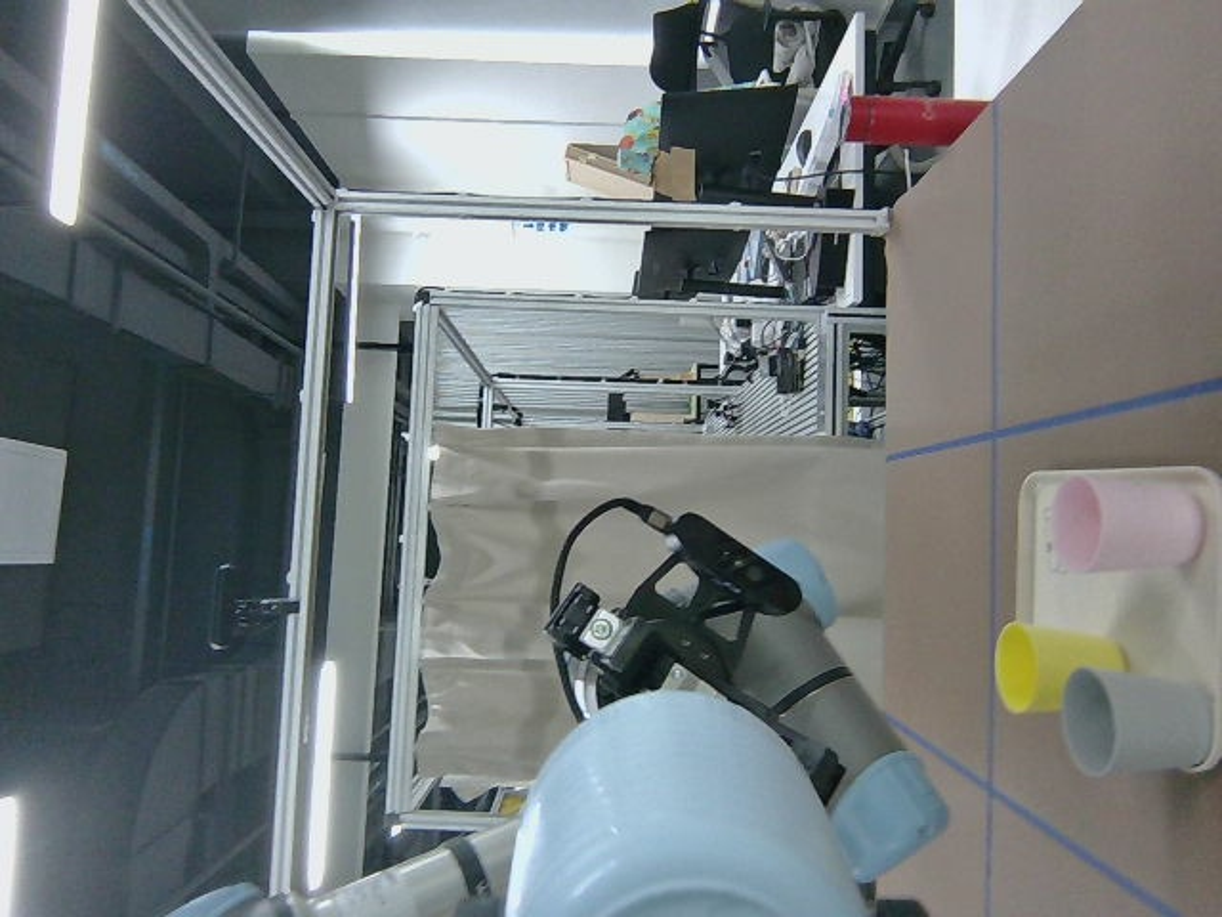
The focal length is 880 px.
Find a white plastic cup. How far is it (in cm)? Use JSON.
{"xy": [673, 810], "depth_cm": 12.9}
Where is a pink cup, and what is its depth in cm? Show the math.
Location: (1114, 524)
Edges: (1128, 480), (1128, 568)
Span in the image = 568 - 480 = 88 px
Real span ≈ 6.5 cm
Distance = focal length × real span / span in the image = 880 × 6.5 / 88 = 65.0 cm
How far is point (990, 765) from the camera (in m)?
1.001
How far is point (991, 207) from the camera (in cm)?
104.9
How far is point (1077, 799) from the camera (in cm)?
81.1
